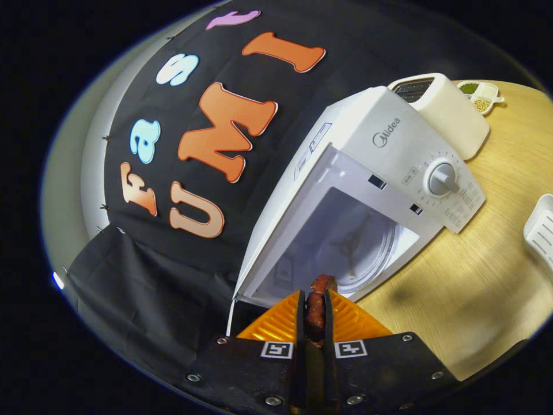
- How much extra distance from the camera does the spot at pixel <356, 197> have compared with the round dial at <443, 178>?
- Depth difference is 66 millimetres.
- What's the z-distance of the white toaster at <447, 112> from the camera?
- Around 148 millimetres.
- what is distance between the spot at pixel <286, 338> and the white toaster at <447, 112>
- I'd say 339 millimetres.
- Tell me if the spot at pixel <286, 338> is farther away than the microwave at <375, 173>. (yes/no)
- No
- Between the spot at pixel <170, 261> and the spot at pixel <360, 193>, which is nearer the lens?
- The spot at pixel <360, 193> is in front.
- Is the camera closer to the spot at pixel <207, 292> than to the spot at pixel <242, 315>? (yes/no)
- No
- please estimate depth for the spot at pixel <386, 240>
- 278 millimetres, roughly.
